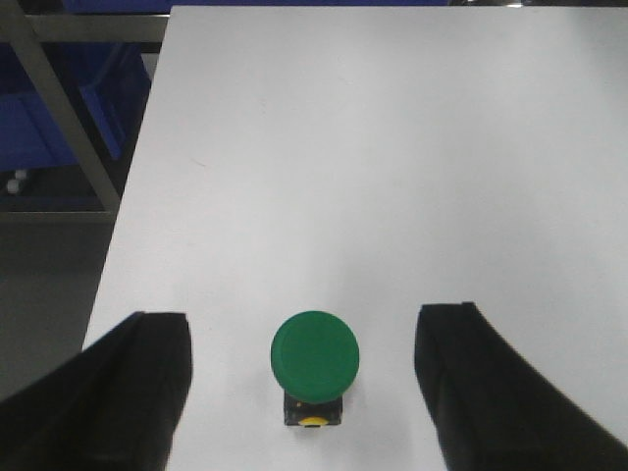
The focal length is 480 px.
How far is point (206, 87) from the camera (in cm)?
41.8
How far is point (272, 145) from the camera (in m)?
0.381
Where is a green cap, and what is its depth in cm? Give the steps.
Location: (315, 353)
Edges: (314, 311), (314, 403)
Size in pixels = 403 - 311 = 92 px
Real size ~ 3.9 cm
Depth = focal length * real size / size in pixels = 480 * 3.9 / 92 = 20.3 cm
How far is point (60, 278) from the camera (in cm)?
118.3
